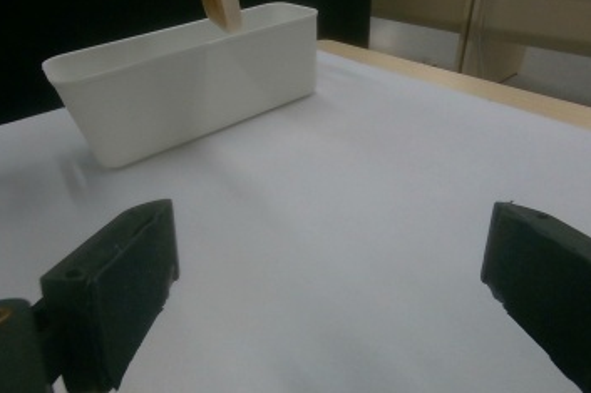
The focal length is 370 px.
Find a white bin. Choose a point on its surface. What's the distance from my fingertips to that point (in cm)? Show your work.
Where the fingertips would meet: pixel (324, 213), depth ≈ 11.2 cm
White bin: pixel (185, 74), depth ≈ 34.3 cm
Forward = object depth − fingertip depth = 34.3 − 11.2 = 23.1 cm
Right of the fingertips ≈ -11.3 cm
Down from the fingertips ≈ -11.8 cm
Distance = √(forward² + right² + down²) = √(23.1² + (-11.3)² + (-11.8)²) = 28.3 cm
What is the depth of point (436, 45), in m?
2.618
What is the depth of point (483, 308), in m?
0.207
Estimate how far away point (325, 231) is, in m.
0.266
